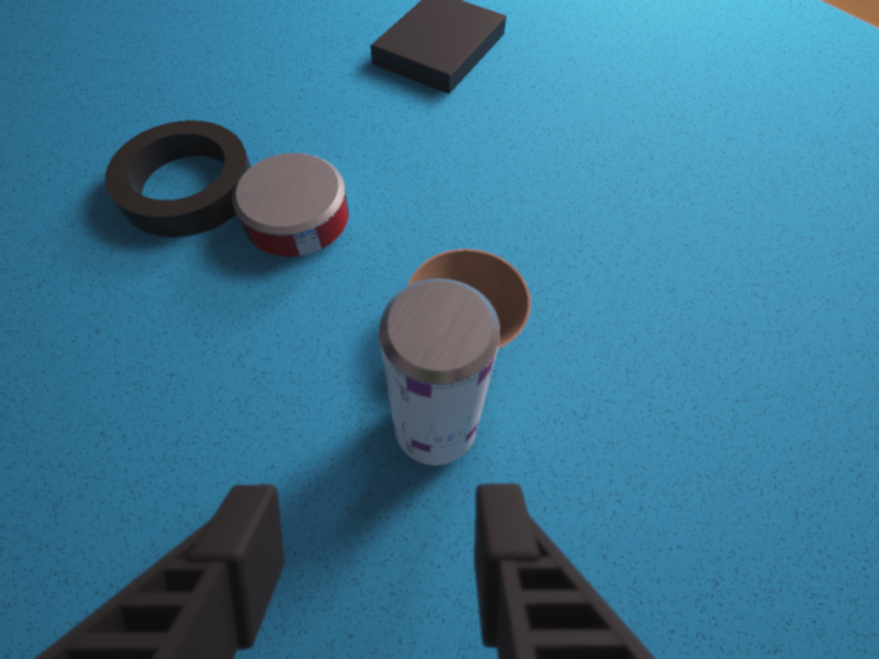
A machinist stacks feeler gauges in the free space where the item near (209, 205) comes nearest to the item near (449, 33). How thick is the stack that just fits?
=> 172 mm.
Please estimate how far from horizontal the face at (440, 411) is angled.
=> 90°.
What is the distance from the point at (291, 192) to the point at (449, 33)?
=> 267 mm.
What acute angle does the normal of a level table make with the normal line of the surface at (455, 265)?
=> 63°.
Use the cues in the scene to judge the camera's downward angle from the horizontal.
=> 60°.
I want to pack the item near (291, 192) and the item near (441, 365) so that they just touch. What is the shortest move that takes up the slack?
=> 142 mm.
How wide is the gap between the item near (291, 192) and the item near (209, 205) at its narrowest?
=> 5 mm.
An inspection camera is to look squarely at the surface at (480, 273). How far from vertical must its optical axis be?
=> 63°.
